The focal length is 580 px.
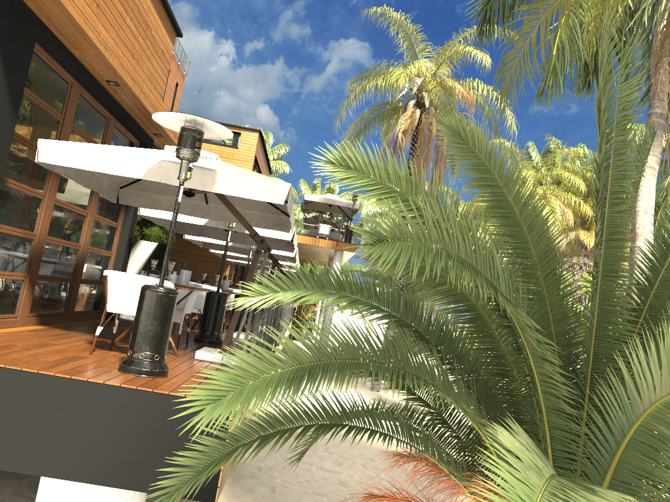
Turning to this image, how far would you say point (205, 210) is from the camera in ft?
25.6

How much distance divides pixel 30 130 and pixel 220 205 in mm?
2558

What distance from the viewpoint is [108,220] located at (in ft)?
28.0

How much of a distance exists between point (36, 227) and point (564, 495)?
594 centimetres

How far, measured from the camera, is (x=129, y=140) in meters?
8.85

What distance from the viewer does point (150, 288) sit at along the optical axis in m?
4.73

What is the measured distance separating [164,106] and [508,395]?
6493 mm

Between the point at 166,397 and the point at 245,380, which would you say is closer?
the point at 245,380

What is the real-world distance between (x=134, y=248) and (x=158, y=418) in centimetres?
695

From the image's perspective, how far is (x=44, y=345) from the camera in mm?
5359

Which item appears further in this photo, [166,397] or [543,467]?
[166,397]

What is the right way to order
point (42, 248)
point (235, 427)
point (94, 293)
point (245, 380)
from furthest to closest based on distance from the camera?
point (94, 293) → point (42, 248) → point (235, 427) → point (245, 380)

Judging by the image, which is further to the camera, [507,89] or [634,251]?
[634,251]

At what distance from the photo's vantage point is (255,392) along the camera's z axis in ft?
9.33

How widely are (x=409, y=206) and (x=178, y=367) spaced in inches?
113

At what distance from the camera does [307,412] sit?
3725 millimetres

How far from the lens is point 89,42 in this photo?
19.0 ft

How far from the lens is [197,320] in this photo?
9.91 meters

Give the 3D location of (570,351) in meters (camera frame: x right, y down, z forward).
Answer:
(1.64, 0.78, 4.04)

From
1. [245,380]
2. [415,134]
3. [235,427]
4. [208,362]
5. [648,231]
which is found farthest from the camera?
[415,134]

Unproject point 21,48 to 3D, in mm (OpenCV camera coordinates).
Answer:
(-2808, -1717, 5203)

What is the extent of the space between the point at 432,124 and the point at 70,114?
51.7ft

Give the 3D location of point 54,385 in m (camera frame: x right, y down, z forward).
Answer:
(-2.00, 1.04, 4.14)
